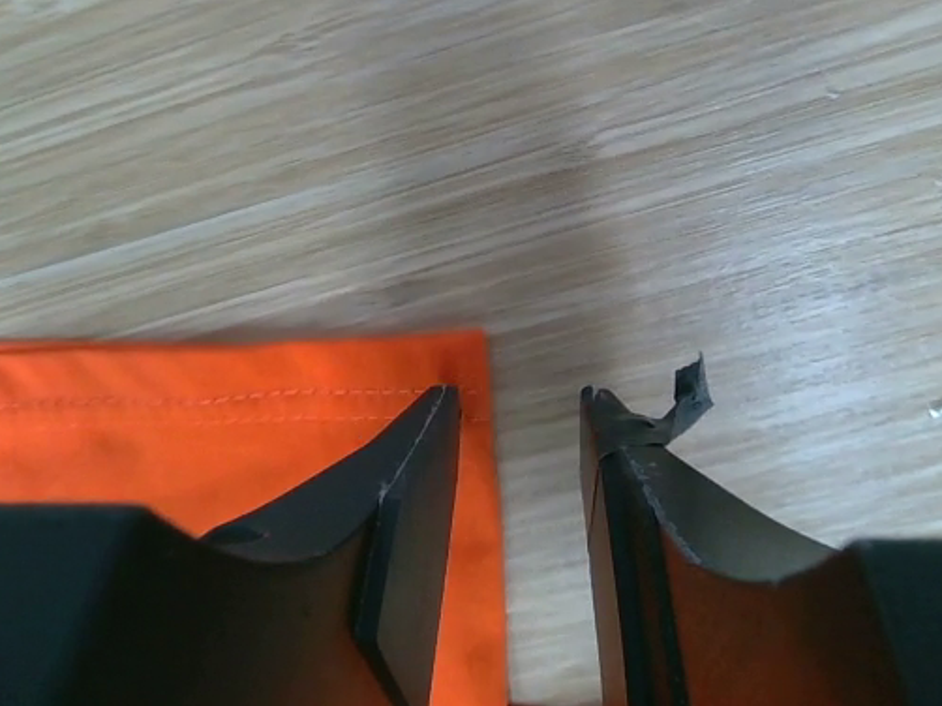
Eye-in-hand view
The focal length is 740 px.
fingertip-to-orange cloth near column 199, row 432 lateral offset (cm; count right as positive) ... -7.0
